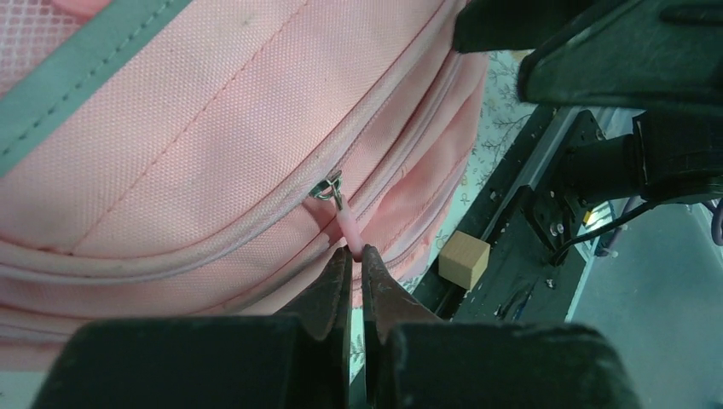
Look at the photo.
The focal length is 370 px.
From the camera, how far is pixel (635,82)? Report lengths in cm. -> about 9.8 cm
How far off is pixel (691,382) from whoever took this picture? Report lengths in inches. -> about 19.6 in
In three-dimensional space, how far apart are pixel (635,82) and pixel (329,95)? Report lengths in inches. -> about 3.3 in
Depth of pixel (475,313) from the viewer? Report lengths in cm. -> about 29.8 cm
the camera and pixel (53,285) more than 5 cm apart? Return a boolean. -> true
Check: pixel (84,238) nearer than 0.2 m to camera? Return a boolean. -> true
